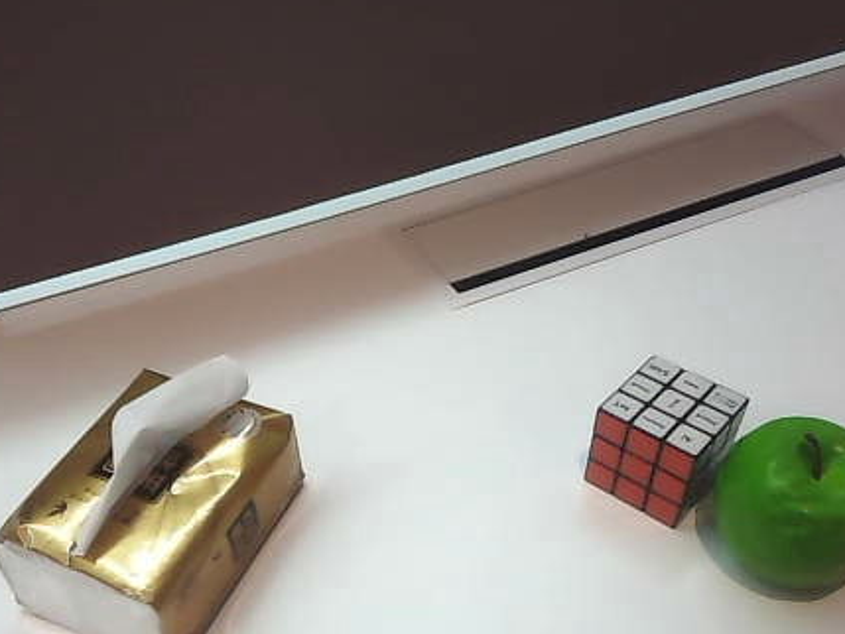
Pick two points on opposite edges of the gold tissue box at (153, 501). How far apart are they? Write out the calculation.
Actual span ≈ 12.1 cm
Endpoints: (71, 628), (203, 425)
Apparent span = √((203 − 71)² + (628 − 425)²) = 242 px
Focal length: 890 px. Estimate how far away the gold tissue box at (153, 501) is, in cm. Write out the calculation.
Depth = focal length × actual span ÷ apparent span = 890 × 12.1 ÷ 242 = 44.5 cm
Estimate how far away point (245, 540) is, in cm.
46.1
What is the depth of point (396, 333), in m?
0.61
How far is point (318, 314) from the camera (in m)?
0.63
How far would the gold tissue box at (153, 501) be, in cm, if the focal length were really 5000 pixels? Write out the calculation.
Depth = focal length × actual span ÷ apparent span = 5000 × 12.1 ÷ 242 = 250.0 cm
